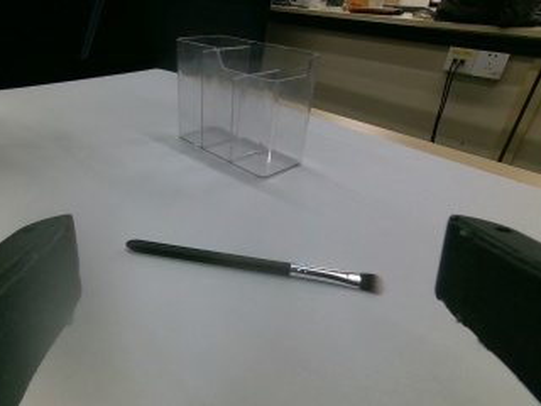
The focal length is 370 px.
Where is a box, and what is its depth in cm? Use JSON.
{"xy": [245, 80], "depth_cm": 29.8}
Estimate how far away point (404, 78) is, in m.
1.365
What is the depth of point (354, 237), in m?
0.251
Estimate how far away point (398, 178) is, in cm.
33.1
